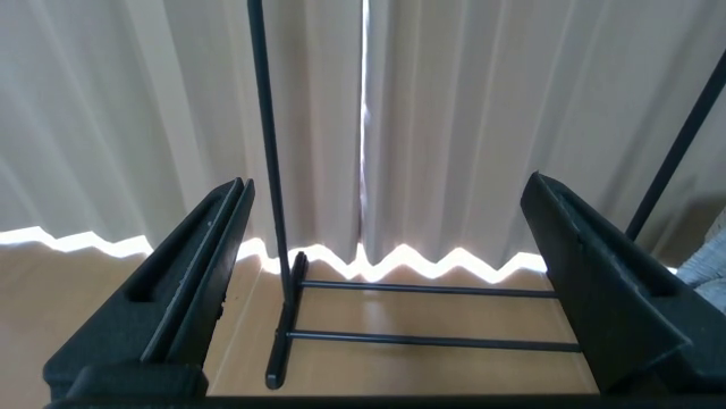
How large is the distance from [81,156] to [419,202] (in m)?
0.948

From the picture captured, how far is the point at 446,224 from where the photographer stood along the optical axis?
101.7cm

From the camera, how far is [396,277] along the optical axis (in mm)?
1081

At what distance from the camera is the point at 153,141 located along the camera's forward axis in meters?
0.970

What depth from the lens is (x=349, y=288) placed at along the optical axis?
105.2cm

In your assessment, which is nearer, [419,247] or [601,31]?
[601,31]

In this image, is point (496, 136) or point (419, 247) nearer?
point (496, 136)

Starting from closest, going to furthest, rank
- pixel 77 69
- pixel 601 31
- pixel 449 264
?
pixel 601 31, pixel 77 69, pixel 449 264

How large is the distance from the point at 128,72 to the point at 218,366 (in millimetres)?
729

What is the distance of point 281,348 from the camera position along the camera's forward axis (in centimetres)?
87.6

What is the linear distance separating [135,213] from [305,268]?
55.1 centimetres

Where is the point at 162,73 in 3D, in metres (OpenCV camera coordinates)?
(-0.465, -0.313, 0.860)

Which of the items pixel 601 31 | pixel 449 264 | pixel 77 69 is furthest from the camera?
pixel 449 264

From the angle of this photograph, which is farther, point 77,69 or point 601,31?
point 77,69

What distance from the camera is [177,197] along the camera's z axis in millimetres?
1079

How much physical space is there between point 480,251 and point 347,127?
0.534 m

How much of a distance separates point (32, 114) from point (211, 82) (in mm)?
513

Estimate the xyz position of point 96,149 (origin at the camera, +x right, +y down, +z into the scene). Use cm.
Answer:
(-72.1, -15.4, 99.6)

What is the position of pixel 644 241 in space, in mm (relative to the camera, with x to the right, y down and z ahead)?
(767, 96, 969)

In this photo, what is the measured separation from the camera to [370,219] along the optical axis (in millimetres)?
1022

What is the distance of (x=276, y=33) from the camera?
76.0 centimetres

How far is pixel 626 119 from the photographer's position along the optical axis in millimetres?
813

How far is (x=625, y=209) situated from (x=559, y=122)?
0.325 metres
